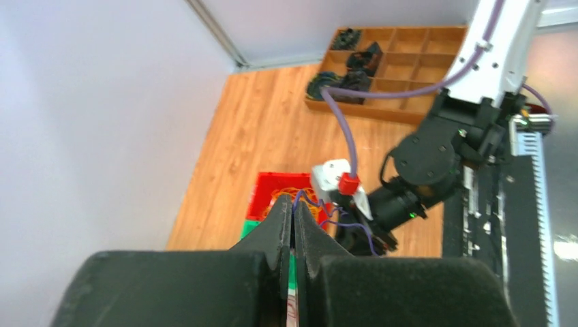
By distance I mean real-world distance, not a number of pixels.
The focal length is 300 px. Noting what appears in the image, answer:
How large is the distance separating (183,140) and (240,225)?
1.060 feet

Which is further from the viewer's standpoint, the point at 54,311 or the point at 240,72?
the point at 240,72

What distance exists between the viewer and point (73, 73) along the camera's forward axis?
2.011ft

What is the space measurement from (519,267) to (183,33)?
38.86 inches

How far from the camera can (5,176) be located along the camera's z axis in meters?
0.523

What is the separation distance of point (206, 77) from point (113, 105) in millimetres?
334

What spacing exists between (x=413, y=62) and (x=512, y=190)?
0.383 metres

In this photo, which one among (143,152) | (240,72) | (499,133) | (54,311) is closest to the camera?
(499,133)

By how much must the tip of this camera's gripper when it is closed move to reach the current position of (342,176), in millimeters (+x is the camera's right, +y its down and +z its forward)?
(50, -9, 154)

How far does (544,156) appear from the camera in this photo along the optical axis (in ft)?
1.827

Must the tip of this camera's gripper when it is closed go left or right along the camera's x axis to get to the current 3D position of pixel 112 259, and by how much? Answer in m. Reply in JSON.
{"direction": "left", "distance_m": 0.021}

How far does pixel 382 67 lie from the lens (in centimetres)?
76.3

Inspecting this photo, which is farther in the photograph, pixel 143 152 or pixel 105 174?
pixel 143 152

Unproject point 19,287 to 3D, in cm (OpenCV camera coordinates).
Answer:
(-51.6, 22.8, 54.7)

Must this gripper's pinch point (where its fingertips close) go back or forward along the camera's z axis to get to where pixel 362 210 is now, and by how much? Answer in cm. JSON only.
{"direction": "forward", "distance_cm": 19.2}

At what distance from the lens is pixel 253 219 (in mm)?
680

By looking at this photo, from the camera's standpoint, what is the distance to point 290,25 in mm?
896

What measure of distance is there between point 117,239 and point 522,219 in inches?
34.28

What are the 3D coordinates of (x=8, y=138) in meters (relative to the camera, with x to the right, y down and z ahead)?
(-0.515, -0.050, 0.525)

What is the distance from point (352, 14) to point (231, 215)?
2.126 feet

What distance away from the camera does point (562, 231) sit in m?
0.499

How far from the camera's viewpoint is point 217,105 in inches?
39.74

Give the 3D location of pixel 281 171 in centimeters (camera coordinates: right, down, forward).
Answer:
(-3.3, 1.3, 78.9)

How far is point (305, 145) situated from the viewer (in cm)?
79.3

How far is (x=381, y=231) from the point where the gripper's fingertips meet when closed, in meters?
0.235

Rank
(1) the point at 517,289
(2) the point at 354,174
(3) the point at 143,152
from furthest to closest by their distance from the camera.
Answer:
(3) the point at 143,152 → (1) the point at 517,289 → (2) the point at 354,174

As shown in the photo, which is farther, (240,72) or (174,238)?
(240,72)
